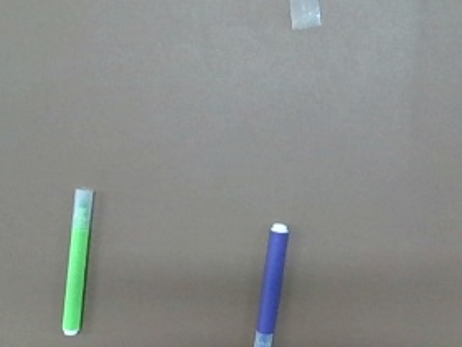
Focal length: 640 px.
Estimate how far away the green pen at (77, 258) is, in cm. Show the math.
True span ≈ 13.5 cm
Edges: (70, 336), (85, 188)
Span in the image = √((85 − 70)² + (336 − 188)²) = 149 px
Depth = focal length × true span / span in the image = 640 × 13.5 / 149 = 58.0 cm
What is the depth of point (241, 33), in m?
0.530
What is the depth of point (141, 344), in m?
0.582
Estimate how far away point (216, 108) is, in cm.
54.2
